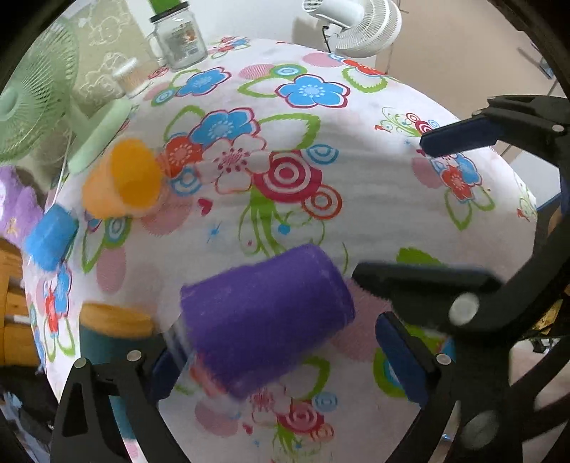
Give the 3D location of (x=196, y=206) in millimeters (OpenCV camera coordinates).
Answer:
(-77, -35, 173)

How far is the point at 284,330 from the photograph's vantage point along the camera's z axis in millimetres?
85

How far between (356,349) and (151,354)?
12.1 centimetres

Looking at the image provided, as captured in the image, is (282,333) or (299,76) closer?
(282,333)

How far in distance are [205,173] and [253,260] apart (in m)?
0.095

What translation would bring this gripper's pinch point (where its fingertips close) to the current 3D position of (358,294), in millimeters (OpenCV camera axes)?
(49, -3, 11)

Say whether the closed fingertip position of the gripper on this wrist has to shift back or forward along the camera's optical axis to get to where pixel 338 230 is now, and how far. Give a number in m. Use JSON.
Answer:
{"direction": "forward", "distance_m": 0.024}

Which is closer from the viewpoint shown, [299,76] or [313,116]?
[313,116]

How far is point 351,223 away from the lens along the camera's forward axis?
155mm

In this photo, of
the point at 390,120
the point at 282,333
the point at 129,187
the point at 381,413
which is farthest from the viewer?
the point at 390,120

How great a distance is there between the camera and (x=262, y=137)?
18.7cm

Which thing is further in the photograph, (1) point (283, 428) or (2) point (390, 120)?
(2) point (390, 120)

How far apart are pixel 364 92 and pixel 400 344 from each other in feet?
0.852

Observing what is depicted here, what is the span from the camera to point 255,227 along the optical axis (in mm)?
161

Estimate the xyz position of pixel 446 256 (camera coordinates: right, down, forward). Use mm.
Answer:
(127, 7, 140)

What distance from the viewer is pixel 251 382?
0.265 feet

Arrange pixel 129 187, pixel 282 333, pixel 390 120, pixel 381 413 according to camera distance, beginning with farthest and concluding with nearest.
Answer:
pixel 390 120 > pixel 129 187 > pixel 381 413 > pixel 282 333

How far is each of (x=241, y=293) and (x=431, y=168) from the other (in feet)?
0.636

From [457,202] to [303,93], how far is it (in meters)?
0.198

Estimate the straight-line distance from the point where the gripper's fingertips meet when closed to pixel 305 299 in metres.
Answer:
0.044

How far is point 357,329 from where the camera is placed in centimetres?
13.4

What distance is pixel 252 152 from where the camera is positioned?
183 mm

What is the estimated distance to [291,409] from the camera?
0.401ft

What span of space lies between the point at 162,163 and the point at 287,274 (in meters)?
0.194

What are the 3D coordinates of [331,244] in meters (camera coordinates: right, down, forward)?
(0.031, -0.002, 0.152)

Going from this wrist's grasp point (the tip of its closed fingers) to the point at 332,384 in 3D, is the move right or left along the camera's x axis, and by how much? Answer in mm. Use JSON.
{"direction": "right", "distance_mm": 31}

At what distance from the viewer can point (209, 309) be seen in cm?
8.3
